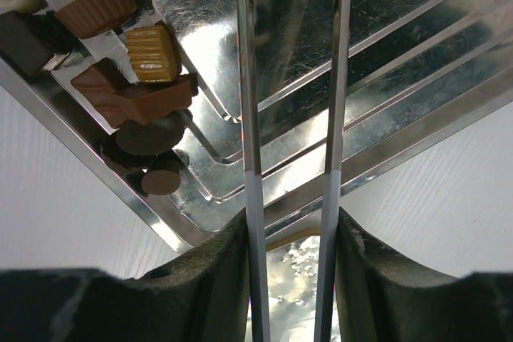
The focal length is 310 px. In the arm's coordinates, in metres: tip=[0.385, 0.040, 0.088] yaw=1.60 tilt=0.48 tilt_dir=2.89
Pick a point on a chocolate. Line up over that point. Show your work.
Chocolate: at (91, 17)
Where the gripper would land: (278, 155)
Gap right in the picture ≈ -0.091 m
Gap up in the picture ≈ 0.087 m
Picture right, in the arm's axes = (cos(yaw), sin(yaw)) = (cos(1.60), sin(1.60)) = (-0.029, 1.000)
Picture up, in the arm's axes = (-sin(yaw), cos(yaw)) = (-1.000, -0.029)
Move = gap right × picture right + gap up × picture up = -0.091 × (-0.029, 1.000) + 0.087 × (-1.000, -0.029) = (-0.084, -0.094) m
Target = tip + move = (0.385, 0.040) + (-0.084, -0.094) = (0.301, -0.054) m
Length of the move = √((-0.084)² + (-0.094)²) = 0.126 m
Already lined up (within 0.02 m)? 0.126 ≥ 0.02, so no
